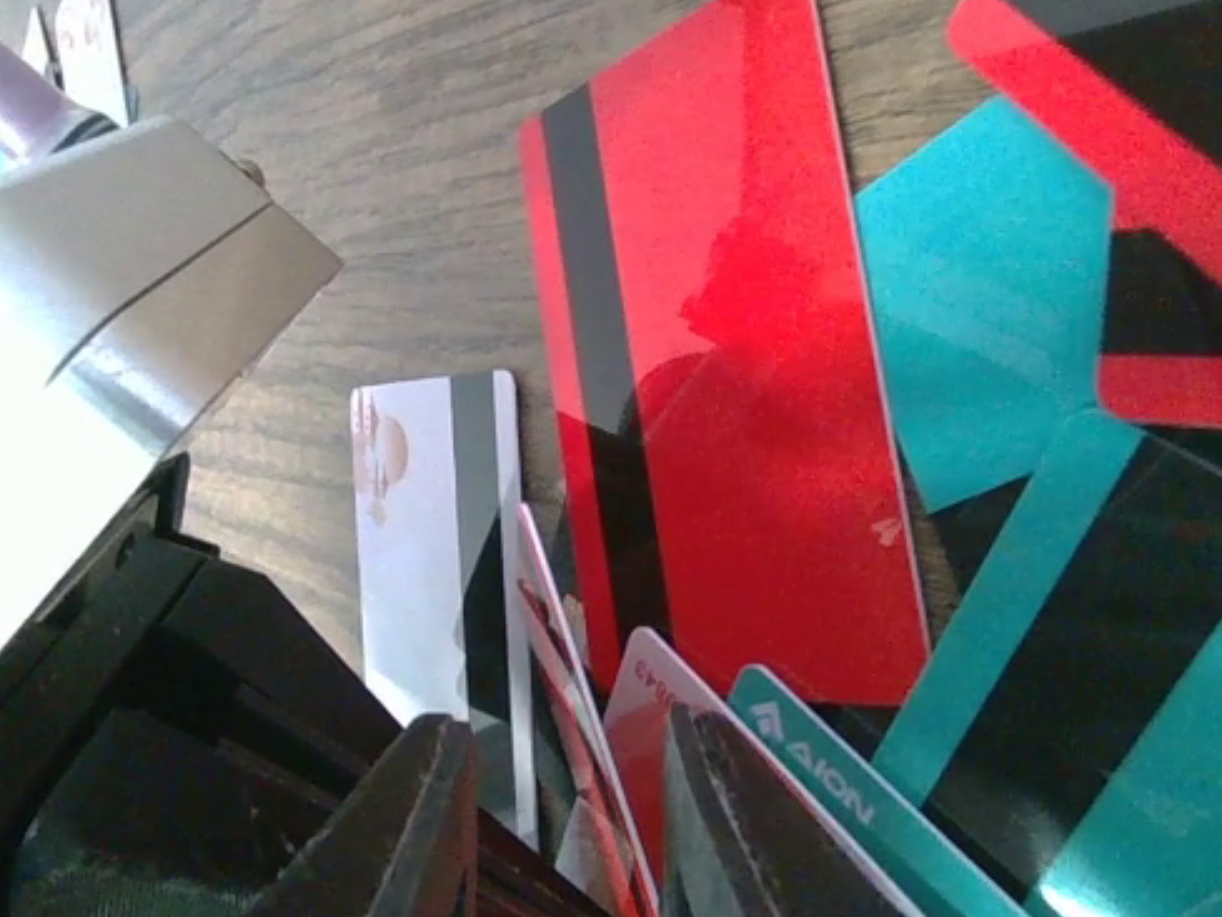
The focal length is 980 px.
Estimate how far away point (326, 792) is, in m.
0.12
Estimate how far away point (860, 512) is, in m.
0.11
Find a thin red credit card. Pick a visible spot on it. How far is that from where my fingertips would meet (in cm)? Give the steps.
Where the fingertips would meet: pixel (567, 771), depth ≈ 9.5 cm
Thin red credit card: pixel (697, 261), depth ≈ 12.4 cm
Ahead = object depth - fingertip depth = 12.4 - 9.5 = 2.9 cm
Right of the fingertips ≈ 1.7 cm
Down from the fingertips ≈ -5.4 cm
Straight-line distance = √(ahead² + right² + down²) = √(2.9² + 1.7² + (-5.4)²) = 6.4 cm
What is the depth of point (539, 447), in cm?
15.1
